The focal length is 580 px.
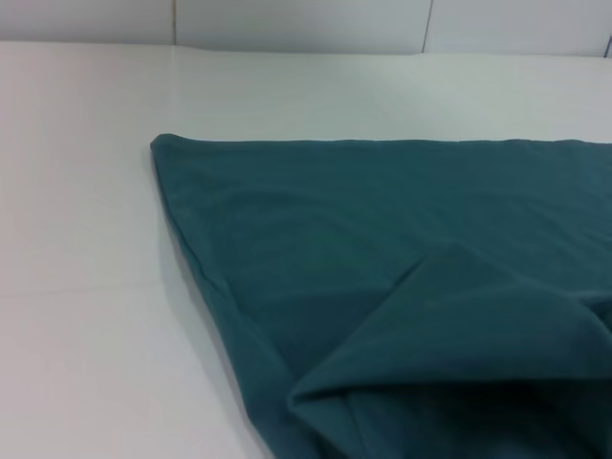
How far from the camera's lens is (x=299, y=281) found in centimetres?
34.7

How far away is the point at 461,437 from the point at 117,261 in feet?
0.705

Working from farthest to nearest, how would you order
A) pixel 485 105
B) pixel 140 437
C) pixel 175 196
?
1. pixel 485 105
2. pixel 175 196
3. pixel 140 437

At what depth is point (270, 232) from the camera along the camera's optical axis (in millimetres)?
395

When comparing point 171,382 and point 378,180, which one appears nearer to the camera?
point 171,382

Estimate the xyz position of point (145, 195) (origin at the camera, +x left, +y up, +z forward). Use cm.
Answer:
(11.3, 2.8, 42.9)

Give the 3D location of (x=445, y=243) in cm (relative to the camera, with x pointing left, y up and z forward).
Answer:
(-10.0, -0.7, 40.4)

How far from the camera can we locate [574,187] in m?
0.514

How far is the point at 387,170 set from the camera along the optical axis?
512mm

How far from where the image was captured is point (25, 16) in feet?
2.499

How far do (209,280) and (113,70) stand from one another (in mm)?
466

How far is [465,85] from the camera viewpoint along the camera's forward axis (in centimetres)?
80.9

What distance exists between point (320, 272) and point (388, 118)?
341 millimetres

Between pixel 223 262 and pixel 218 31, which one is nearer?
pixel 223 262

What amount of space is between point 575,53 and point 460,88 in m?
0.419

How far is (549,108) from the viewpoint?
2.444 feet

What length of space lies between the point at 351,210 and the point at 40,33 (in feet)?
1.868

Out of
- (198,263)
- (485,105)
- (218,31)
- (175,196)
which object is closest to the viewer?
(198,263)

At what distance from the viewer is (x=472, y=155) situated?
564 millimetres

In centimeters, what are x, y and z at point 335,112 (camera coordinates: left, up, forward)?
(-3.9, 13.5, 64.9)

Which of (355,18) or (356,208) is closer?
(356,208)

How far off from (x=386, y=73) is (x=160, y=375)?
2.158 feet

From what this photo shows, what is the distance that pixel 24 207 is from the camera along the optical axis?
1.300 ft
